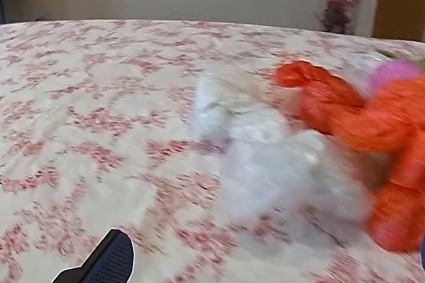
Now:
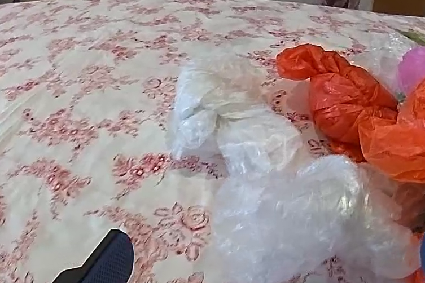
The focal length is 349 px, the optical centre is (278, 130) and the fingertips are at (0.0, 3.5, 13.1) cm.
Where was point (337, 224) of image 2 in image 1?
[308, 175]
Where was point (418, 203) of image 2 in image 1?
[372, 168]
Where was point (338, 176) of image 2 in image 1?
[310, 141]
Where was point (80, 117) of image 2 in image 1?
[117, 113]
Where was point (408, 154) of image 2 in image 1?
[366, 134]
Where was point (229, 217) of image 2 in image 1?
[234, 178]
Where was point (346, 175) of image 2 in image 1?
[315, 140]
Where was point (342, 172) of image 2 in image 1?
[313, 139]
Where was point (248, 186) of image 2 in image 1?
[247, 155]
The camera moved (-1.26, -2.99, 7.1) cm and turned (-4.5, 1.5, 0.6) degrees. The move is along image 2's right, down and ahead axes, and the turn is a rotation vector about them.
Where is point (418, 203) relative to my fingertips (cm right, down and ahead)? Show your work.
Match in image 1: (372, 168)
Lens distortion: noticeable, but triangulation still works here
Without the rotation = (372, 168) rotated by (4.5, -1.5, -0.6) degrees = (362, 139)
Parallax in y = 139 - 203 = -64 px
Pixels from centre = 139 - 130 = 9 px
Depth = (focal length * move down - pixels from centre * move ahead) / parallax = (349 * (-2.99) - 9 * 7.1) / (-64) = (-1043.51 - 63.9) / (-64) = -1107.41 / (-64) = 17.3 cm
Right of the camera: about 7.4 cm
Down from the camera: about 3.9 cm
From the fingertips = (right, down, depth) - fingertips = (7.4, 3.9, 17.3) - (0.0, 3.5, 13.1) = (7.4, 0.4, 4.2) cm
Between the fingers? no
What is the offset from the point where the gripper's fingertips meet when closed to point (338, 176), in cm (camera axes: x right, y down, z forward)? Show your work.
Match in image 1: (310, 141)
Lens distortion: small
Without the rotation = (310, 141) rotated by (4.5, -1.5, -0.6) degrees = (301, 113)
Parallax in y = 113 - 176 = -63 px
Pixels from centre = 113 - 130 = -17 px
Depth = (focal length * move down - pixels from centre * move ahead) / parallax = (349 * (-2.99) - (-17) * 7.1) / (-63) = (-1043.51 - (-120.7)) / (-63) = -922.81 / (-63) = 14.6 cm
Right of the camera = (x - centre x) * depth / focal length = (338 - 278) * 14.6 / 349 = 2.5 cm
Down from the camera = (y - centre y) * depth / focal length = (176 - 130) * 14.6 / 349 = 1.9 cm
From the fingertips = (right, down, depth) - fingertips = (2.5, 1.9, 14.6) - (0.0, 3.5, 13.1) = (2.5, -1.6, 1.5) cm
Between the fingers? no
